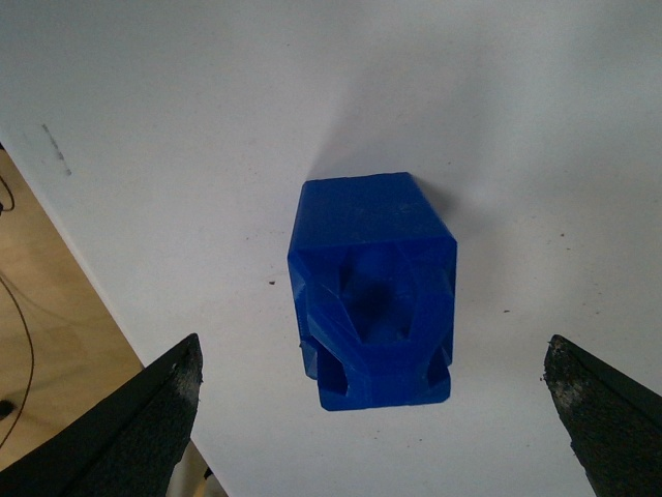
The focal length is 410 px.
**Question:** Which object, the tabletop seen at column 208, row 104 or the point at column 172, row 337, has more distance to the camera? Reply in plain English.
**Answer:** Seen from the camera, of the tabletop seen at column 208, row 104 and the point at column 172, row 337 the further one is the point at column 172, row 337.

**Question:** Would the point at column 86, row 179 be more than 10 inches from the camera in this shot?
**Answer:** No

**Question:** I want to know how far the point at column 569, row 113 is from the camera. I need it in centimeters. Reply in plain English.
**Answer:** In camera coordinates, the point at column 569, row 113 has a depth of 16.3 centimeters.

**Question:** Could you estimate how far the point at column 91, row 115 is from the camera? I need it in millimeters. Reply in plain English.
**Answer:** The point at column 91, row 115 appears at a camera distance of 158 millimeters.

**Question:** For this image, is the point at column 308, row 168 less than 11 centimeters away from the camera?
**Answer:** No

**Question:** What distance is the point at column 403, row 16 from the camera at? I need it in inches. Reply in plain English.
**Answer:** Relative to the camera, the point at column 403, row 16 sits at a depth of 5.8 inches.

